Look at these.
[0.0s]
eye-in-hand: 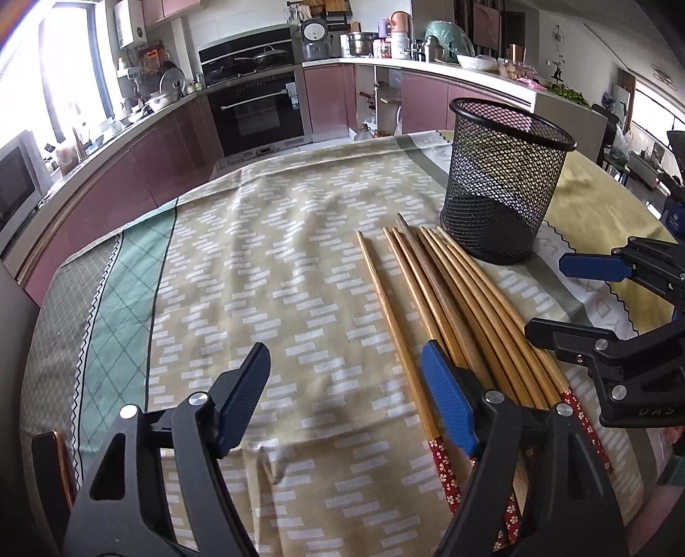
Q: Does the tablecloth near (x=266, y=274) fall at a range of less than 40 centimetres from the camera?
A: yes
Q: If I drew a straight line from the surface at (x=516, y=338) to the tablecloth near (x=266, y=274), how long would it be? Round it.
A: 16 centimetres
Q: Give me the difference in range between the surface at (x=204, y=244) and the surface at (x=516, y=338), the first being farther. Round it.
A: 9 centimetres
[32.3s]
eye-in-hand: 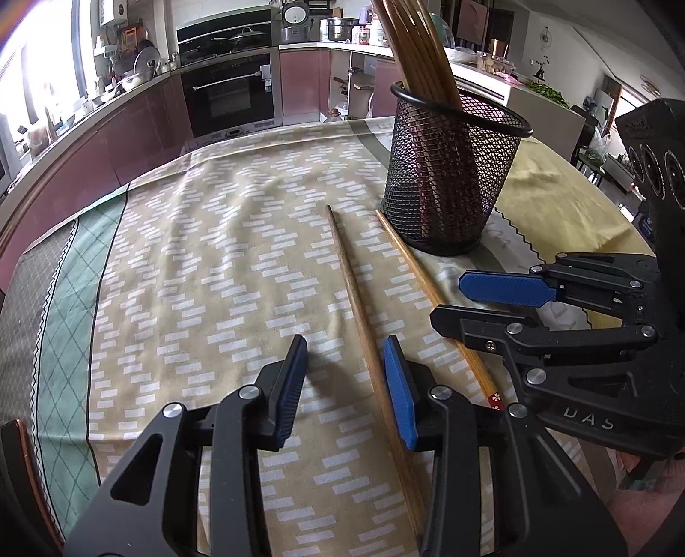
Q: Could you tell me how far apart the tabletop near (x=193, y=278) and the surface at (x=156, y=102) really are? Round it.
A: 196 centimetres
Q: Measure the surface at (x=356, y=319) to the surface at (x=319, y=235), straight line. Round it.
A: 7 centimetres
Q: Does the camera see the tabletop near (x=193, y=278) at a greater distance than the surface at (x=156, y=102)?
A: no
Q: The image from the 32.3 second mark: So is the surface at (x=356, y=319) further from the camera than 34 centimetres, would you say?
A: no
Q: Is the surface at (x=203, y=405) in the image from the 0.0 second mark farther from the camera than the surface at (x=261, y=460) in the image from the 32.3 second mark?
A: no
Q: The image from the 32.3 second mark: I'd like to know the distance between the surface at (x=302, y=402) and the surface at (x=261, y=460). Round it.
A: 4 centimetres
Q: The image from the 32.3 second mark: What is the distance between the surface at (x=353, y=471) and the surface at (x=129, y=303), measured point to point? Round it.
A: 17 centimetres
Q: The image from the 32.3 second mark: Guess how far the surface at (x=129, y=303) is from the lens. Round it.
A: 14 centimetres
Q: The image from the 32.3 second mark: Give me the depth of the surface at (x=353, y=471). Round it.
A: 9 centimetres
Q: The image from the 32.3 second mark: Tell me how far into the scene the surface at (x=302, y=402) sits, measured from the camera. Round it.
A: 11 centimetres
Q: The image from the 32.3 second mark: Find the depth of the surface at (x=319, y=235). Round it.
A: 18 centimetres
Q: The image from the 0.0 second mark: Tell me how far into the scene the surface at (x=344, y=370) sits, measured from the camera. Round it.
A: 13 centimetres
